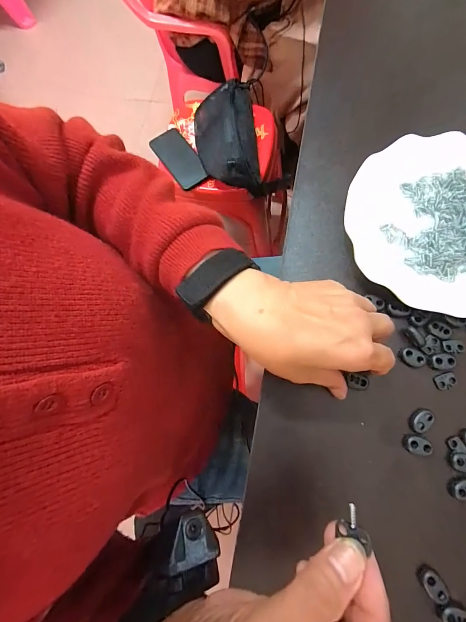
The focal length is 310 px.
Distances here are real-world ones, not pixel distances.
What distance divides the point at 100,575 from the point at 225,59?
3.339 feet

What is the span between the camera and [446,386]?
0.263m

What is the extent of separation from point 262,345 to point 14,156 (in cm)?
19.5

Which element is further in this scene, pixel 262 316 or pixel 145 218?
pixel 145 218

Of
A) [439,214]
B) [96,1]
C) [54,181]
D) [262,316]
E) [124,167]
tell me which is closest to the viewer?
[262,316]

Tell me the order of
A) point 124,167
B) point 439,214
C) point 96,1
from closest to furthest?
point 124,167, point 439,214, point 96,1

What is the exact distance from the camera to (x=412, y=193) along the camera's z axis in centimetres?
30.1

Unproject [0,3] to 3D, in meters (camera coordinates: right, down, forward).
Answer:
(-1.025, -1.389, 1.412)

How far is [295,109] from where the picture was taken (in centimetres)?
84.7

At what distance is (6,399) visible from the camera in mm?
142

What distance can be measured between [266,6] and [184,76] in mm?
295

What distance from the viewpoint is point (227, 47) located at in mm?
757

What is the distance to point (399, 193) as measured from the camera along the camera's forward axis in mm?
303

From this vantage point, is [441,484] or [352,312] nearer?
[352,312]

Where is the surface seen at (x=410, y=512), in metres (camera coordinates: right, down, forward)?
(0.144, 0.158, 0.251)

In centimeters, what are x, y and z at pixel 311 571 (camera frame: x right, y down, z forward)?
(3.9, 12.3, 15.7)

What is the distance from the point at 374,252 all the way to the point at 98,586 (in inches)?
13.26

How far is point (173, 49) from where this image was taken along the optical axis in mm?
868

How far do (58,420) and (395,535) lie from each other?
0.258 metres

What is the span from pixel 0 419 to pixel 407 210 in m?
0.350

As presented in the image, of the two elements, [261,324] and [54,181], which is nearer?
[261,324]

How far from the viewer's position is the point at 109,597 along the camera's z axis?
228 mm

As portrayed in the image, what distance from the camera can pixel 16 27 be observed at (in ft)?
4.928
